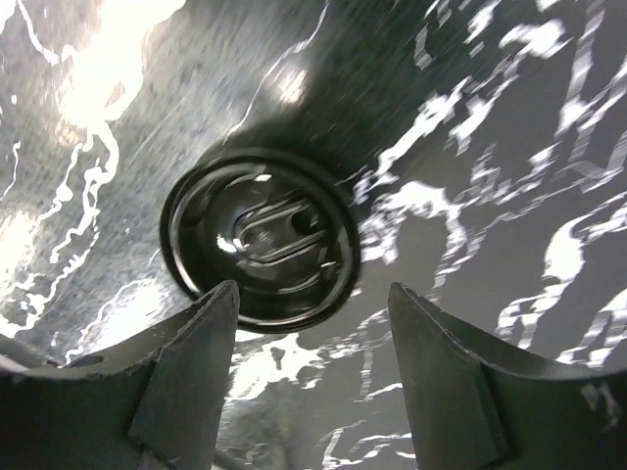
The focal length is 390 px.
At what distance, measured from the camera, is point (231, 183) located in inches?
6.98

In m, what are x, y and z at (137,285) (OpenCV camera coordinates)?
(-0.095, 0.024, 0.202)

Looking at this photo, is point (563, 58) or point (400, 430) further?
point (400, 430)

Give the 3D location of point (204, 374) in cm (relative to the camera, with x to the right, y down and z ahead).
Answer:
(-3.0, 3.6, 10.2)

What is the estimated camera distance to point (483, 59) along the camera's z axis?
15.4cm

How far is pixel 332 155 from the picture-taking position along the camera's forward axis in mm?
171

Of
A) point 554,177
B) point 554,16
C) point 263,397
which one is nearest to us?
point 554,16

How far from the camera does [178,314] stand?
0.351 feet

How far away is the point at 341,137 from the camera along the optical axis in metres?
0.168

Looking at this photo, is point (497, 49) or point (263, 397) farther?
point (263, 397)

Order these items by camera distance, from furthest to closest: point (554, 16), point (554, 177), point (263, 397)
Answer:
point (263, 397)
point (554, 177)
point (554, 16)

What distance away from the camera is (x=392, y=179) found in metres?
0.176

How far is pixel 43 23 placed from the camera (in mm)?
151

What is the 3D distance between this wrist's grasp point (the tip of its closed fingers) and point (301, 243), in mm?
44

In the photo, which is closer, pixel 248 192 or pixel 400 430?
pixel 248 192

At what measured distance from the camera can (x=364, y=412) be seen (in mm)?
238

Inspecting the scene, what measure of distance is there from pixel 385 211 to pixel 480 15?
88mm

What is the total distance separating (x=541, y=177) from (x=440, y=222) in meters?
0.049

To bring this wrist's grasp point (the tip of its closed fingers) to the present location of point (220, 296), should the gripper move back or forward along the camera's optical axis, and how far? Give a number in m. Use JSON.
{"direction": "back", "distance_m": 0.025}

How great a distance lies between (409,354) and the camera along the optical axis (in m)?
0.115

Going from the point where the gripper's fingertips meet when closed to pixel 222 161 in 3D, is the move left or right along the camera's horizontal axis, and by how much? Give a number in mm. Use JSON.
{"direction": "left", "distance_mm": 41}

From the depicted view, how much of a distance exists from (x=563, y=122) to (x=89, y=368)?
190mm

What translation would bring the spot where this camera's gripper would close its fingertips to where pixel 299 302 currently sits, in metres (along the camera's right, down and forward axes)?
(-0.008, 0.014, 0.052)

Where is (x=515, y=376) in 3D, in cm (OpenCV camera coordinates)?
(2.8, 2.0, 5.4)

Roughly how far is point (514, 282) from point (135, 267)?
0.643ft

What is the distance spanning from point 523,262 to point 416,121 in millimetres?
92

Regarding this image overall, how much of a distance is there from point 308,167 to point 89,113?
0.321ft
